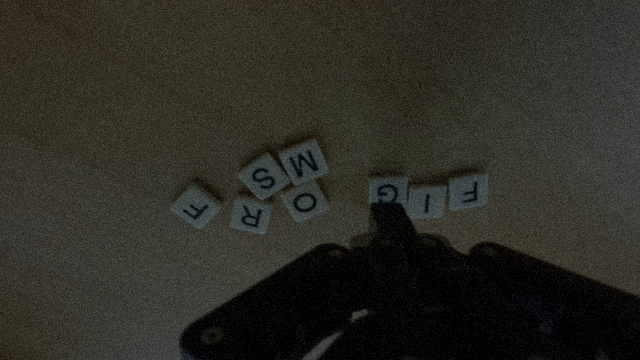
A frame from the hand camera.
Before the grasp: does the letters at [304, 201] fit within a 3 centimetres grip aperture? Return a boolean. True
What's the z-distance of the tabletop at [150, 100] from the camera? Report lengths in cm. 15.7 centimetres
